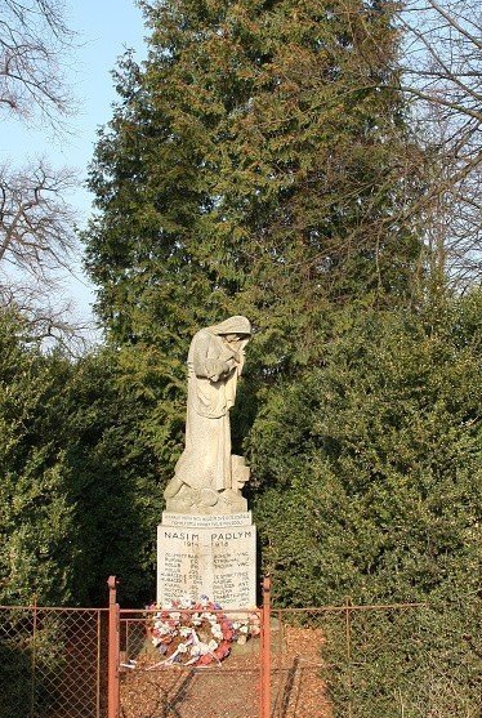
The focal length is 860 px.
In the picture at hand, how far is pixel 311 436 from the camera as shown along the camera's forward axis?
13.0 metres

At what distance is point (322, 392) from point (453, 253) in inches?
141

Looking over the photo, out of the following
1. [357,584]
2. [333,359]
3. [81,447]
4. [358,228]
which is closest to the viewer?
[357,584]

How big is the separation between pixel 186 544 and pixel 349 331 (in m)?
3.57

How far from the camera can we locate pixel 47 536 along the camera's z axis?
7624 mm

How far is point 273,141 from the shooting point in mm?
13699

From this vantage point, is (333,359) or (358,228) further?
(333,359)

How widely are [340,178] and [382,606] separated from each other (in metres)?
6.16

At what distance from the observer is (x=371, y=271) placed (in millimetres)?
10747

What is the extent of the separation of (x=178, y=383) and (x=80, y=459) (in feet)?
8.30

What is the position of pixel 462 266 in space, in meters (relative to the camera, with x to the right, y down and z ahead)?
(1.90, -0.80, 7.31)

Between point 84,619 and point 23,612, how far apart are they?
3819mm

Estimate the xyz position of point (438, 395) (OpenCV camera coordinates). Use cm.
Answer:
(170, 31, 735)

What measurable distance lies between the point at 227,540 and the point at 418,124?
17.5 ft

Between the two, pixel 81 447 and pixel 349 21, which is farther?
pixel 81 447

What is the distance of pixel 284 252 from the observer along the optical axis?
14253mm

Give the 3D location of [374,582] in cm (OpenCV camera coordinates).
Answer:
(112, 187, 724)

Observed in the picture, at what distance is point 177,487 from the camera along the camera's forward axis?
10.9 meters

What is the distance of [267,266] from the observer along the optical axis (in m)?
13.8

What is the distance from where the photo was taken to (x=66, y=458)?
29.9 feet

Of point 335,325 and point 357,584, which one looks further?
point 335,325

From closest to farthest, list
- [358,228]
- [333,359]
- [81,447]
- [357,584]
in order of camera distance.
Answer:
1. [357,584]
2. [358,228]
3. [333,359]
4. [81,447]

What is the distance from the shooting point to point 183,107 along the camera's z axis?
15.1 m
